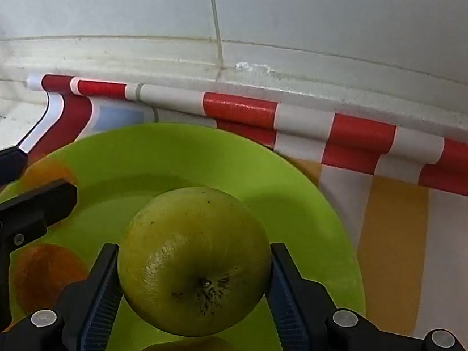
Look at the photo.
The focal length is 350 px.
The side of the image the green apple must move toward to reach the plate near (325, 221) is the right.
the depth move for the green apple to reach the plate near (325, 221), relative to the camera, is farther
